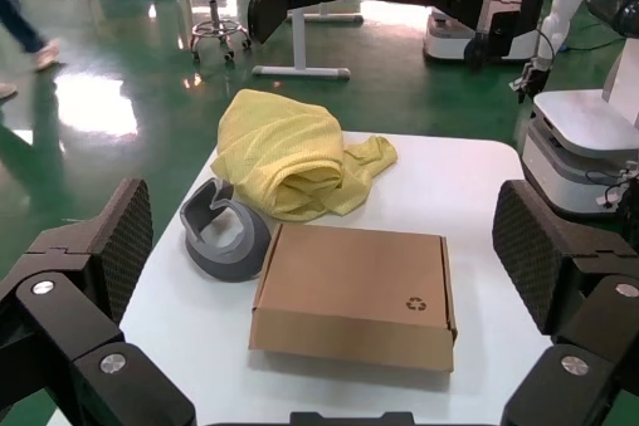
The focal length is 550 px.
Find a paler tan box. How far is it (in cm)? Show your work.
Location: (356, 288)
Edge pixels: (260, 284), (450, 305)
Apparent size = sqrt((450 - 260)^2 + (305 - 284)^2) = 191 px
True size: about 23.2 cm
Depth = focal length * true size / apparent size = 550 * 23.2 / 191 = 66.8 cm
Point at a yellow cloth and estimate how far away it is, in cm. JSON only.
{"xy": [292, 156], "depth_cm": 94.0}
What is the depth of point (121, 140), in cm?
277.8
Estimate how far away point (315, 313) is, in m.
0.64
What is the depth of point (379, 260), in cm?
72.4
